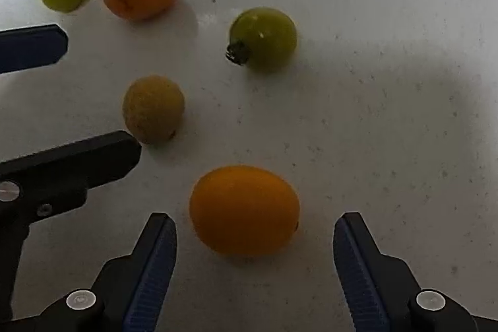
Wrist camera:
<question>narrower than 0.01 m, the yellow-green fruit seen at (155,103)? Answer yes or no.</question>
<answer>No.</answer>
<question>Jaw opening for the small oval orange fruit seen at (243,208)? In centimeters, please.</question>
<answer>Roughly 3.6 cm.</answer>
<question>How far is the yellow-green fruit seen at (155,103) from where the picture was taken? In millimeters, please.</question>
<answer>Roughly 157 mm.</answer>
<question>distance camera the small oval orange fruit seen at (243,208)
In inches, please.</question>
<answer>Roughly 4.8 in.</answer>
